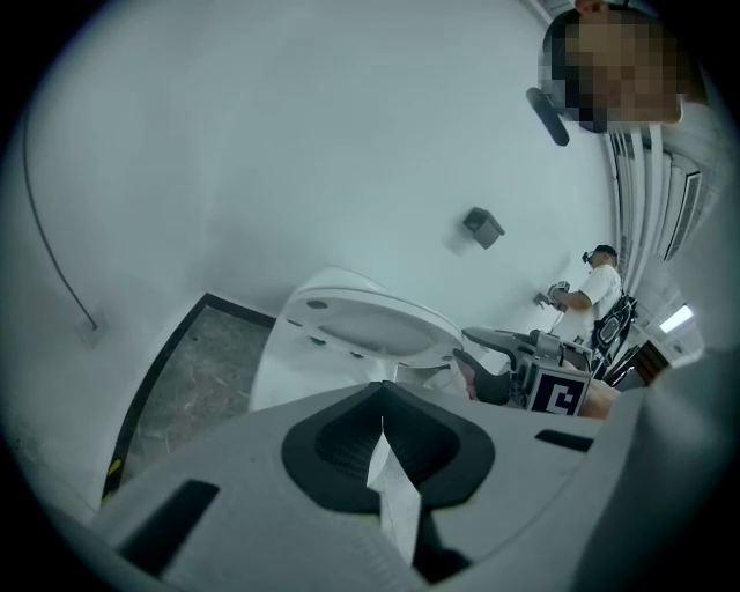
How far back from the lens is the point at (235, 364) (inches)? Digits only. 25.7
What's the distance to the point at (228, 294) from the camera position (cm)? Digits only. 76.4
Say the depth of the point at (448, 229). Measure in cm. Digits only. 78.5
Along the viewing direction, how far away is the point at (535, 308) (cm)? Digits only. 132.6
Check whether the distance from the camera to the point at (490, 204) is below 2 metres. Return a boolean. true
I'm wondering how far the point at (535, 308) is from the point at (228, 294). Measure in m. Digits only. 2.370
